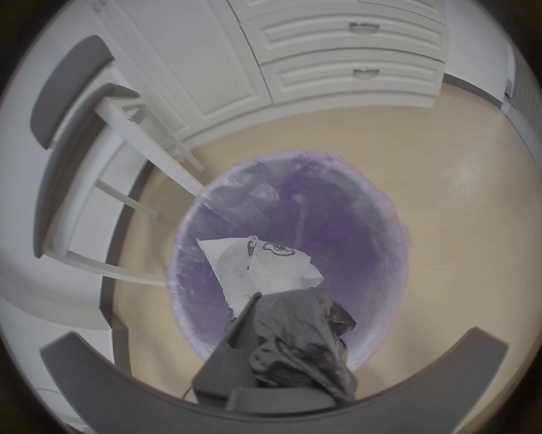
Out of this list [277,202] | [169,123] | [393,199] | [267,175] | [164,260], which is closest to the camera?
[267,175]

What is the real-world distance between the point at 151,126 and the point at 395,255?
1.067 m

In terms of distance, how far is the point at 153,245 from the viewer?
0.550 meters

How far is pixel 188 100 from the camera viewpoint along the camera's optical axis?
504 mm

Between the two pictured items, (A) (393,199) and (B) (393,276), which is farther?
(A) (393,199)

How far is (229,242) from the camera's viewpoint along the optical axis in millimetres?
105

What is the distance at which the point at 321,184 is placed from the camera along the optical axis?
0.162 meters

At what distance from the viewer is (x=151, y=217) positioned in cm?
59.6

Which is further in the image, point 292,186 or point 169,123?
point 169,123

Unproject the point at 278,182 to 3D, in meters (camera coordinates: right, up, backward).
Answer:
(0.009, 0.045, -0.185)

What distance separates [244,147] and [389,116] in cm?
63.9

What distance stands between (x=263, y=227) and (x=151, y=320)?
0.622 metres

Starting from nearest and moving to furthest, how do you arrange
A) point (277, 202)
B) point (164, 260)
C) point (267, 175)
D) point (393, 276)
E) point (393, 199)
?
point (393, 276)
point (267, 175)
point (277, 202)
point (393, 199)
point (164, 260)

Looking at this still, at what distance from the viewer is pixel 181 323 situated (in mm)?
112

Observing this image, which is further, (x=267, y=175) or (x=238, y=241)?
(x=267, y=175)

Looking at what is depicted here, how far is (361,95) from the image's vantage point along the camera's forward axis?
0.446 metres

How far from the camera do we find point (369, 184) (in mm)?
115

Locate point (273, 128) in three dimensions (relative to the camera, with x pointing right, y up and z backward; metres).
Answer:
(0.010, 0.404, -0.602)

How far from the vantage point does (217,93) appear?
1.621 ft

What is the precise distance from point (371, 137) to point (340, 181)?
46.0cm

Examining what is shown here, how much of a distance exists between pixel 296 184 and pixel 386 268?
134mm

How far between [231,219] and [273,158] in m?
0.101

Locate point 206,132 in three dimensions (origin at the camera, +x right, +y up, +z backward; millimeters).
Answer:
(-352, 467, -693)
